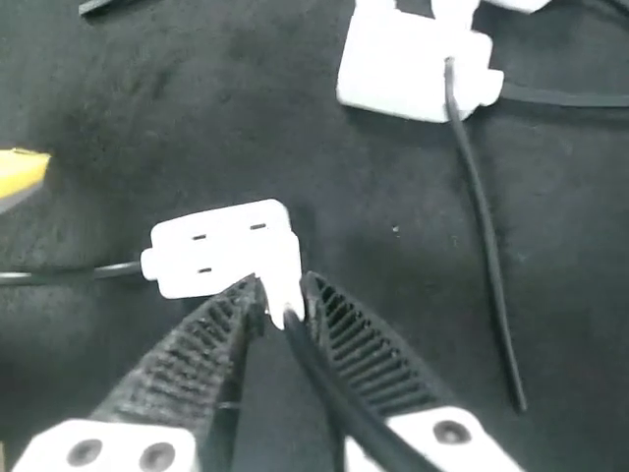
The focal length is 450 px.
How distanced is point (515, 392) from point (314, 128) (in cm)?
12.4

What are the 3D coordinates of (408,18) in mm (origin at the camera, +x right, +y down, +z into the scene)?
(34, -72, 153)

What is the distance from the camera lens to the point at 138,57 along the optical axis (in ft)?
0.60

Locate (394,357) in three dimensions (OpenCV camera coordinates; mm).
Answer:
(18, 27, 96)

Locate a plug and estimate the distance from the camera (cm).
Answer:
(285,295), 13.2 cm

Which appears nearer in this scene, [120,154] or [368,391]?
[368,391]

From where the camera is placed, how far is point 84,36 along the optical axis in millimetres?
184

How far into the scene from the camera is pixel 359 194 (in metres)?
0.17

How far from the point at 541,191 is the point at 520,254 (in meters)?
0.03

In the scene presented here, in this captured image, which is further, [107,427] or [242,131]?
[242,131]

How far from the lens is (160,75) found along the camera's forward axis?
181 mm

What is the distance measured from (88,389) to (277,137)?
125mm

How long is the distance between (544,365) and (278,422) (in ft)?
0.33

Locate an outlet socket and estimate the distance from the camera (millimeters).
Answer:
[215, 246], 145 millimeters

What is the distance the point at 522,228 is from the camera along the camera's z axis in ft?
0.55

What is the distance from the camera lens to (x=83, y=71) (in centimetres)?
18.3

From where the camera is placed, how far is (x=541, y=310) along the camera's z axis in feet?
0.54

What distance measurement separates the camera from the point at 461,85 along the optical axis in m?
0.15

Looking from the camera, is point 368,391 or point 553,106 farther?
point 553,106
